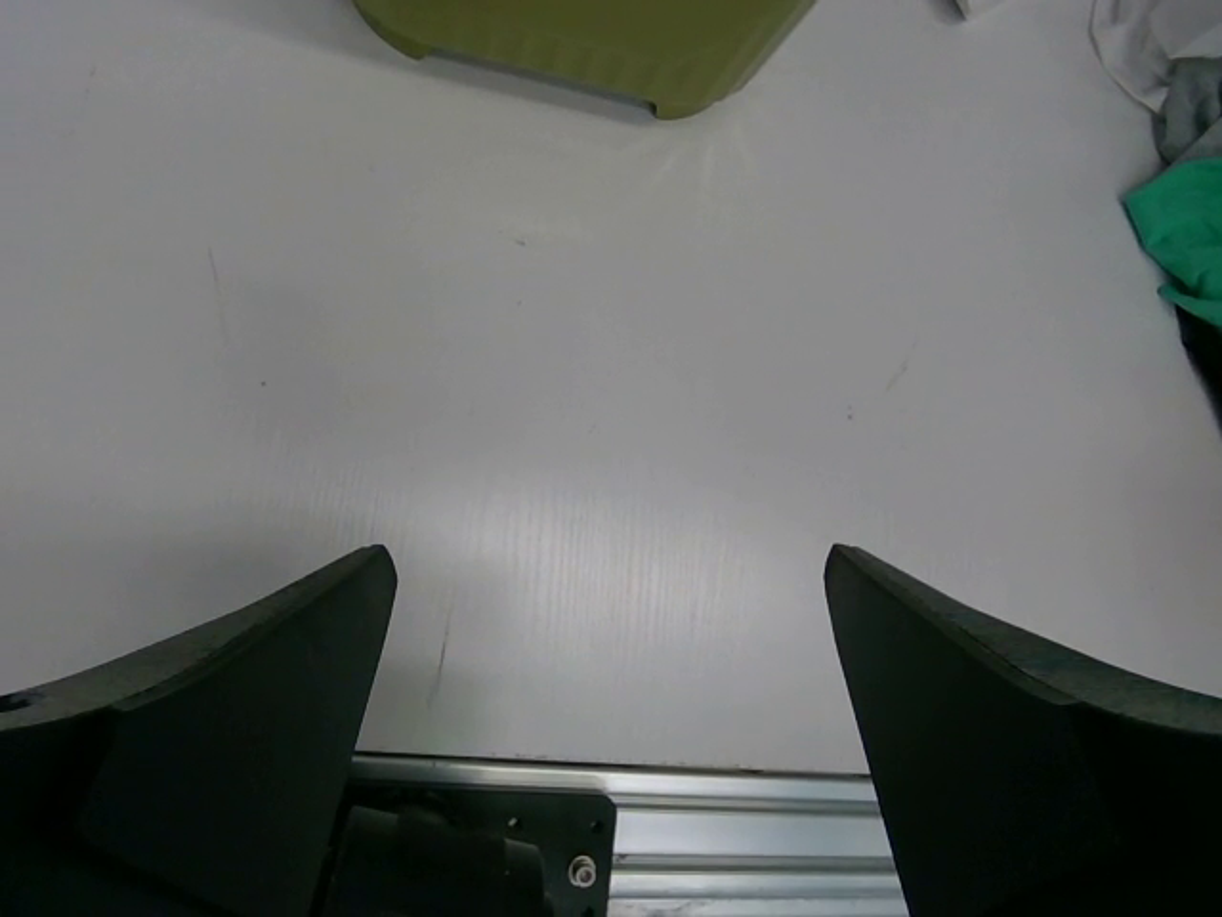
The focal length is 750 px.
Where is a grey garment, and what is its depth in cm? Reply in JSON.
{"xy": [1190, 119], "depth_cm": 51.9}
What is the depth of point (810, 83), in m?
0.46
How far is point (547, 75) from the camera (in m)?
0.41
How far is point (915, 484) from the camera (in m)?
0.45
